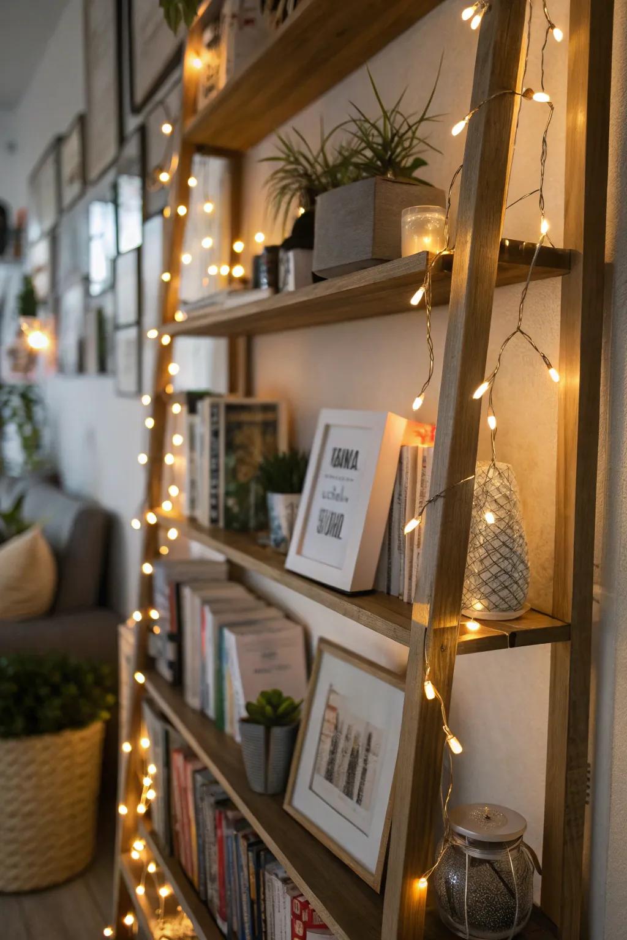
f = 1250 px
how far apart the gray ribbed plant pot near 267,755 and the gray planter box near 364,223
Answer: 2.6 feet.
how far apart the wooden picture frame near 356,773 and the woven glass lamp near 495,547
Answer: 1.4 feet.
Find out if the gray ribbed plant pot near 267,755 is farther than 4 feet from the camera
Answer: Yes.
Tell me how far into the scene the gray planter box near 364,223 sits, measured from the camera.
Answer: 5.1 feet.
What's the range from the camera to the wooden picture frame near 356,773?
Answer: 5.5 feet.
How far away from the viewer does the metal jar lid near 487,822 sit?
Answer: 4.7 feet.
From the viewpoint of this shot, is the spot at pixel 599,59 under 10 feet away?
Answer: Yes.
